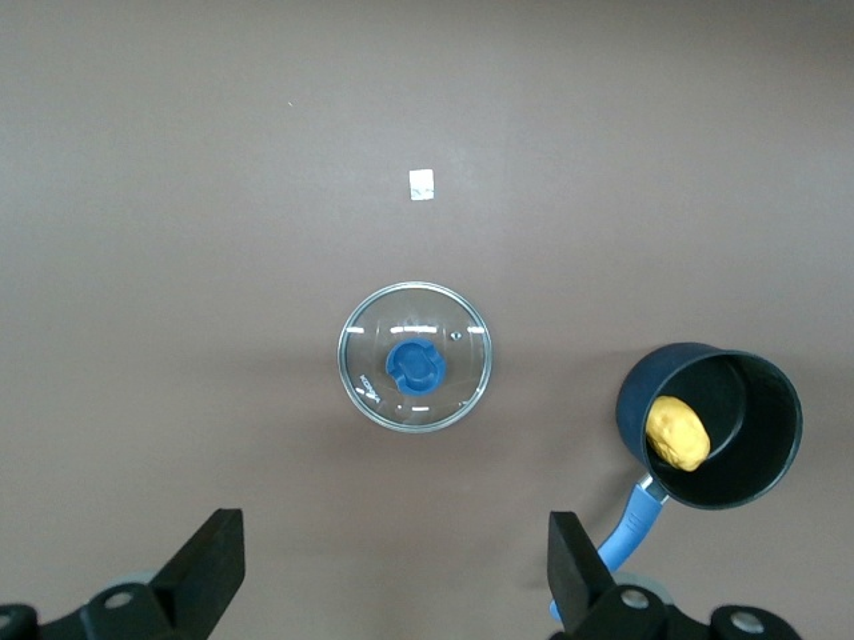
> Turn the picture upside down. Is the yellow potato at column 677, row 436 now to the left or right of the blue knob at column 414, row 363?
left
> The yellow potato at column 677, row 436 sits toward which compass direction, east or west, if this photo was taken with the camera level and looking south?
west
